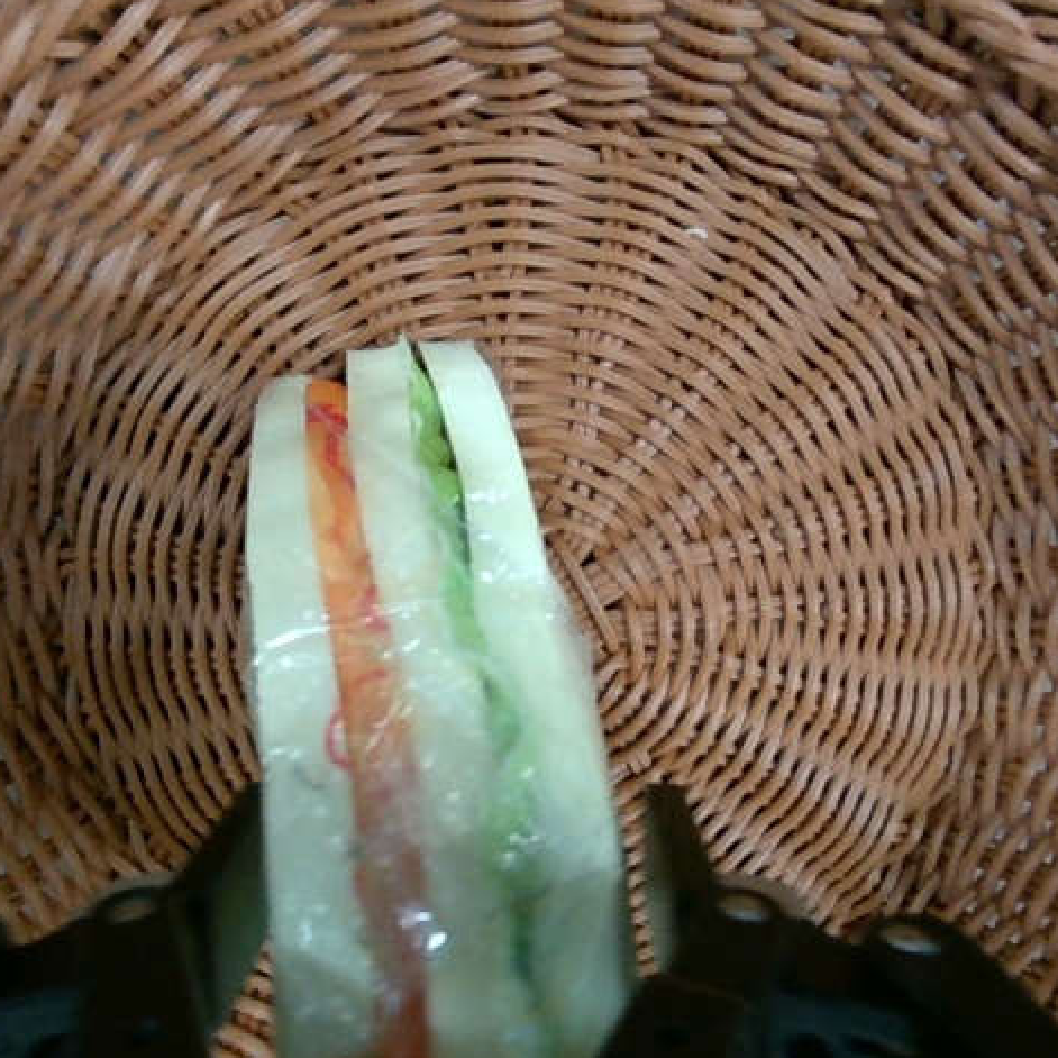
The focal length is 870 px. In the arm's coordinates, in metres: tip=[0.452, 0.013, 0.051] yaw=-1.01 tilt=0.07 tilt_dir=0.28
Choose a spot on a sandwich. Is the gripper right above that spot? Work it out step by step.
Sandwich: pixel (427, 735)
Where the gripper would land: (469, 820)
Error right in the image: about -0.004 m
Error up in the image: about 0.028 m
Image right, in the arm's axes = (cos(yaw), sin(yaw)) = (cos(-1.01), sin(-1.01)) = (0.532, -0.847)
Image up, in the arm's axes = (-sin(yaw), cos(yaw)) = (0.847, 0.532)
Move = error right * image right + error up * image up = -0.004 * (0.532, -0.847) + 0.028 * (0.847, 0.532) = (0.022, 0.018) m
New position = tip + move = (0.452, 0.013) + (0.022, 0.018) = (0.474, 0.031) m
Length of the move = sqrt(0.022^2 + 0.018^2) = 0.028 m
Lined up (within 0.02 m)? 0.028 >= 0.02, so no
